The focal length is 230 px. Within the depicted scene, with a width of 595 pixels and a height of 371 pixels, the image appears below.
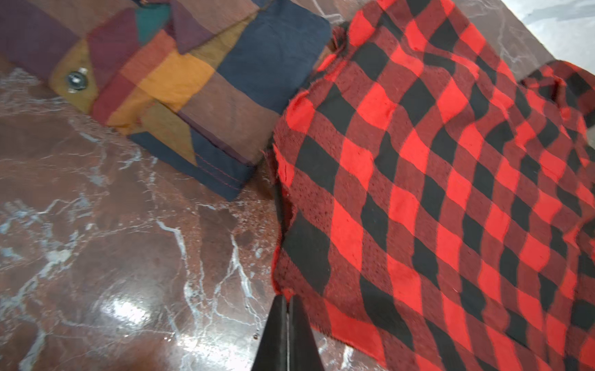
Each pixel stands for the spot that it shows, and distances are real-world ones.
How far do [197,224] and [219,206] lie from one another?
0.02 meters

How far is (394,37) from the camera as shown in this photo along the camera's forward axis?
28.3cm

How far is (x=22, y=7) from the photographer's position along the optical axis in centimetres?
15.3

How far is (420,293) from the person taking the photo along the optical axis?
248mm

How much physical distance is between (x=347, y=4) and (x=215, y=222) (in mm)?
301

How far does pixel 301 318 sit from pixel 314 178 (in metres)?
0.14

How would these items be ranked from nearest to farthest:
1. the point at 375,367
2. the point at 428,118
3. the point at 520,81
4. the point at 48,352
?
the point at 48,352 → the point at 375,367 → the point at 428,118 → the point at 520,81

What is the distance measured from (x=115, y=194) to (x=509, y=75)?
0.52 m

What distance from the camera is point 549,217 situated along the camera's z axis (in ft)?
1.14

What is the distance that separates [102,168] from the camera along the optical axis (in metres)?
0.18

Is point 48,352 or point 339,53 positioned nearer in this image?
point 48,352

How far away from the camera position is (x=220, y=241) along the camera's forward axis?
20.8 cm

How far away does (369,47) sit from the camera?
0.858 ft

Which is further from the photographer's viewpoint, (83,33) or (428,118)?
(428,118)

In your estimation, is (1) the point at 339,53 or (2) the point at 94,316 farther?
(1) the point at 339,53

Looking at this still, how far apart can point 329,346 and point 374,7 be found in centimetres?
36.8

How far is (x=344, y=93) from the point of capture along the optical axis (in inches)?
9.37

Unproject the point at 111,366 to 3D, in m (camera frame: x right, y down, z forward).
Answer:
(-0.140, 0.127, 0.171)

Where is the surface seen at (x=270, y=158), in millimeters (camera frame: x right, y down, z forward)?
(-25, -23, 207)

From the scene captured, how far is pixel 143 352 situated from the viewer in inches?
7.04

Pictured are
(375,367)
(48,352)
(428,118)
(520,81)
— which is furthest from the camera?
(520,81)

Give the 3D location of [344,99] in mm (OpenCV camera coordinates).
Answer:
(48, -83, 237)

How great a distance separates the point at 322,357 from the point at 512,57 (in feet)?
1.77
